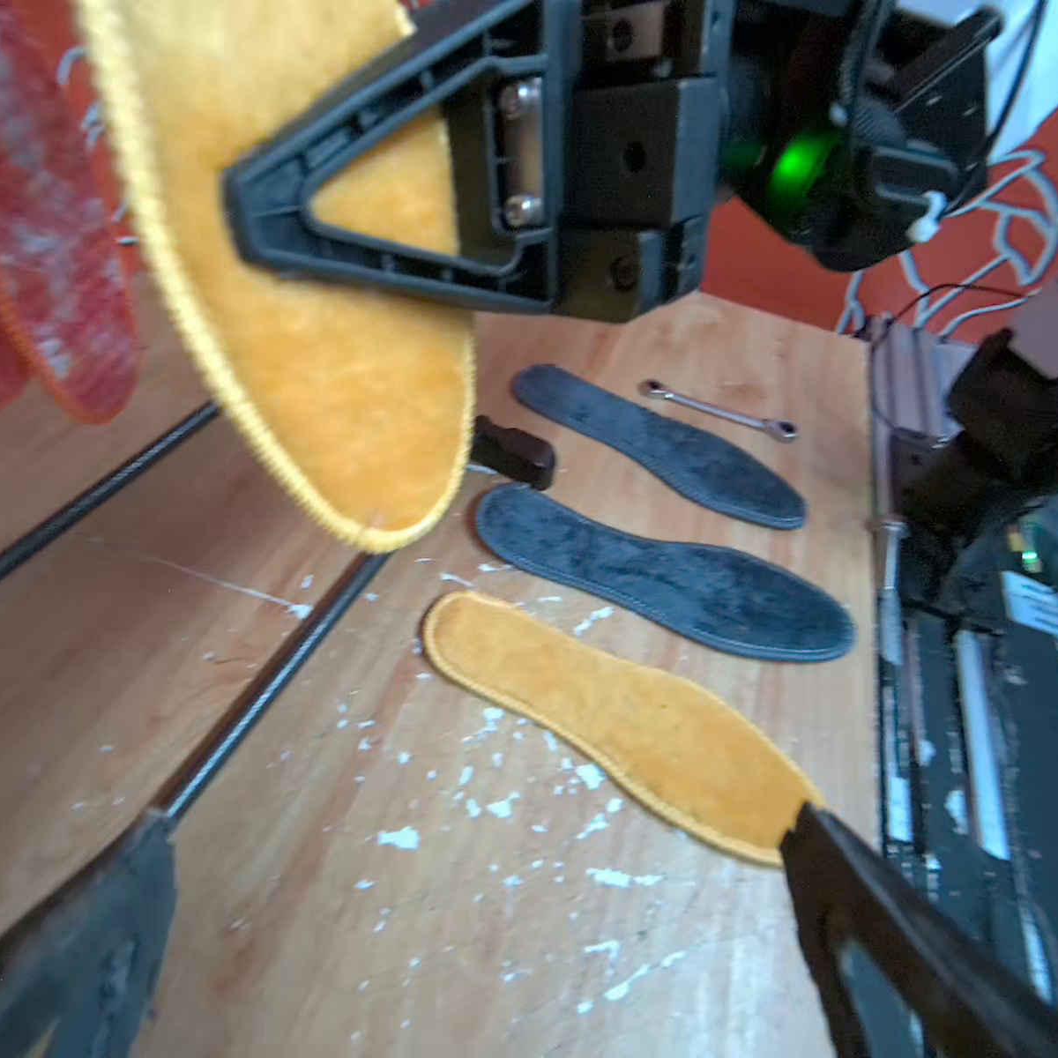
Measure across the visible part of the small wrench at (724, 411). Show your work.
Physical size ≈ 14.0 cm
Edges: (640, 383), (796, 435)
Apparent size = √((796 - 640)² + (435 - 383)²) = 164 px
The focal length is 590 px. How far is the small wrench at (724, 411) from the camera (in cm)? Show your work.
Distance = focal length · physical size / apparent size = 590 · 14.0 / 164 = 50.4 cm
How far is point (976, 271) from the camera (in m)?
0.61
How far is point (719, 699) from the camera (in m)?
0.36
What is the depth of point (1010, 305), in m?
0.61
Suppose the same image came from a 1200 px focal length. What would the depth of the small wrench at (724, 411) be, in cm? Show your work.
Distance = focal length · physical size / apparent size = 1200 · 14.0 / 164 = 102.4 cm
